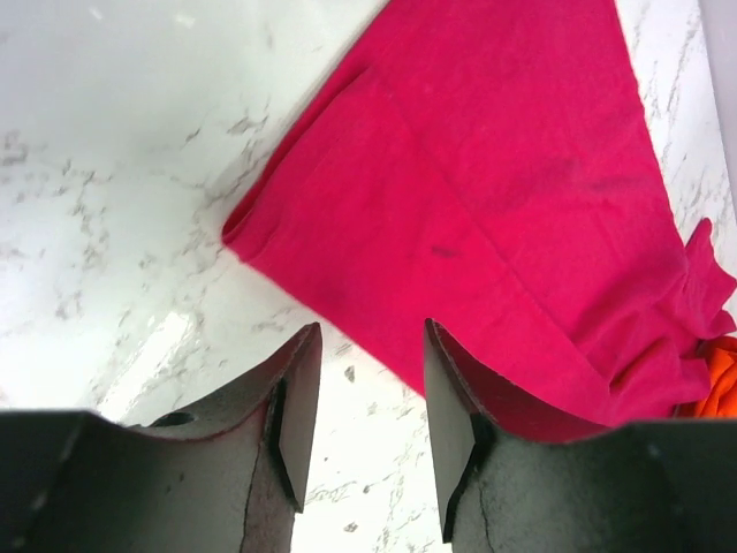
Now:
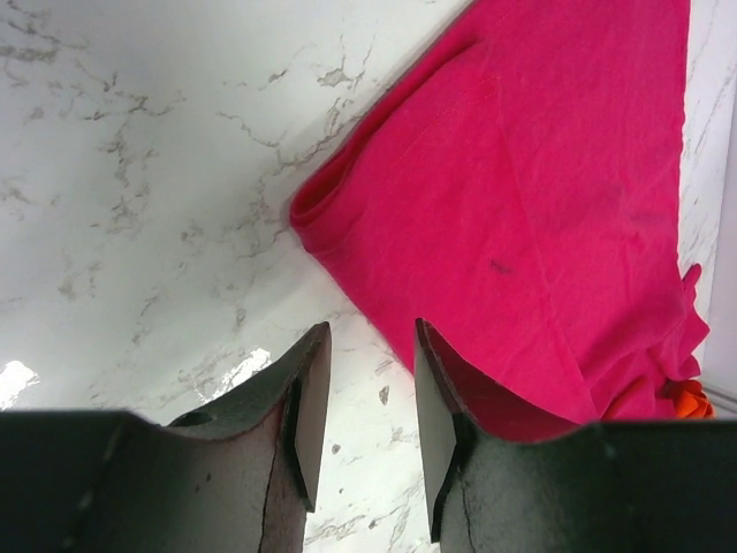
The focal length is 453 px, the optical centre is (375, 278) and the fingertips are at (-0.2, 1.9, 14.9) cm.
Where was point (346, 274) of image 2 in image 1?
[279, 276]
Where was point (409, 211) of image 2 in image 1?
[330, 217]
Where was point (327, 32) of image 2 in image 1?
[228, 94]
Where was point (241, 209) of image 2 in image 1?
[183, 238]
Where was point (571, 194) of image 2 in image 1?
[512, 175]
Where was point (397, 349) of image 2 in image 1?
[349, 333]
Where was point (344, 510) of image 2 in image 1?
[334, 477]
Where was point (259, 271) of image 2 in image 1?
[208, 282]
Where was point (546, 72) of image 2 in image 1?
[451, 76]
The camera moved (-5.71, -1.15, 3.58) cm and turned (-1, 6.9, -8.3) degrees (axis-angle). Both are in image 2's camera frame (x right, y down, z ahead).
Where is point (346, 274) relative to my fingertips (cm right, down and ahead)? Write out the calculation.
In image 1: (279, 276)
Lens distortion: small
Corrected for the turn = (279, 276) rotated by (1, -6.9, 8.3) degrees = (222, 250)
Parallax in x = 222 - 346 = -124 px
Pixels from centre = 222 - 375 = -153 px
Depth = (focal length * move right - pixels from centre * move ahead) / parallax = (453 * (-5.71) - (-153) * 3.58) / (-124) = (-2586.63 - (-547.74)) / (-124) = -2038.89 / (-124) = 16.4 cm
Right of the camera = (x - centre x) * depth / focal length = (346 - 375) * 16.4 / 453 = -1.0 cm
Down from the camera = (y - centre y) * depth / focal length = (274 - 278) * 16.4 / 453 = -0.1 cm
From the fingertips = (right, down, depth) - fingertips = (-1.0, -0.1, 16.4) - (-0.2, 1.9, 14.9) = (-0.8, -2.0, 1.5) cm
Is that point where the fingertips would close? no
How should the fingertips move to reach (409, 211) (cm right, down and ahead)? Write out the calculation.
In image 1: (330, 217)
Lens distortion: small
Corrected for the turn = (330, 217) rotated by (1, -6.9, 8.3) degrees = (284, 198)
Parallax in x = 284 - 409 = -125 px
Pixels from centre = 284 - 375 = -91 px
Depth = (focal length * move right - pixels from centre * move ahead) / parallax = (453 * (-5.71) - (-91) * 3.58) / (-125) = (-2586.63 - (-325.78)) / (-125) = -2260.85 / (-125) = 18.1 cm
Right of the camera = (x - centre x) * depth / focal length = (409 - 375) * 18.1 / 453 = 1.4 cm
Down from the camera = (y - centre y) * depth / focal length = (211 - 278) * 18.1 / 453 = -2.7 cm
From the fingertips = (right, down, depth) - fingertips = (1.4, -2.7, 18.1) - (-0.2, 1.9, 14.9) = (1.6, -4.6, 3.2) cm
Is that point where the fingertips would close? no
